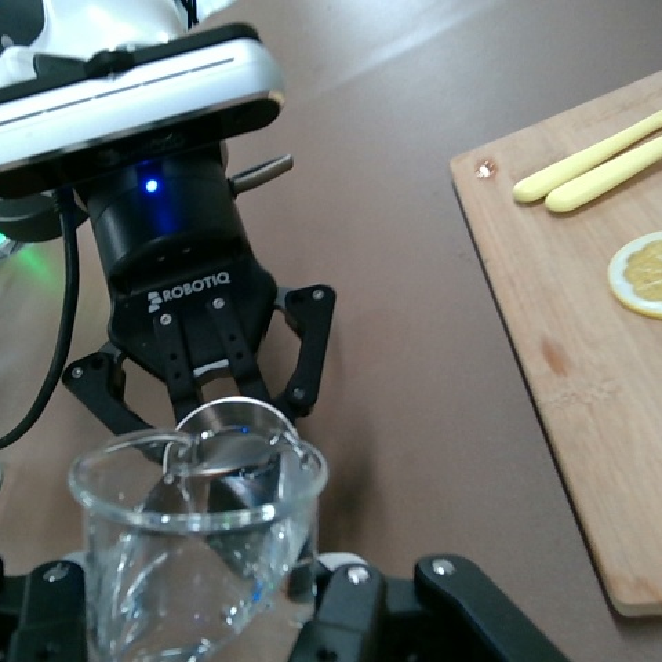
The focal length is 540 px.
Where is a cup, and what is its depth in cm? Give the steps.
Pixel: (200, 520)
Endpoints: (86, 546), (304, 546)
Size in the image = 304 - 86 = 218 px
Physical size ≈ 5.2 cm
Distance = focal length * physical size / size in the image = 540 * 5.2 / 218 = 12.9 cm
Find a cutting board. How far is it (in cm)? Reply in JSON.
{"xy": [607, 371], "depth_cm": 25.2}
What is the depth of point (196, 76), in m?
0.20
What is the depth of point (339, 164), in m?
0.54
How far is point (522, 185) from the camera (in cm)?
34.8
